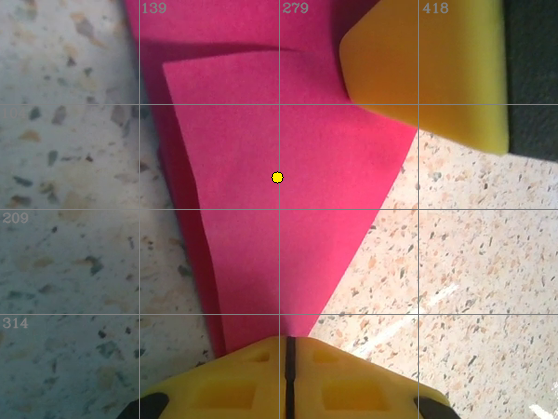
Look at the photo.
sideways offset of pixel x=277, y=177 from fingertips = left: 3 mm
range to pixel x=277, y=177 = 81 mm
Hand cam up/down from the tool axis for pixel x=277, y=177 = up
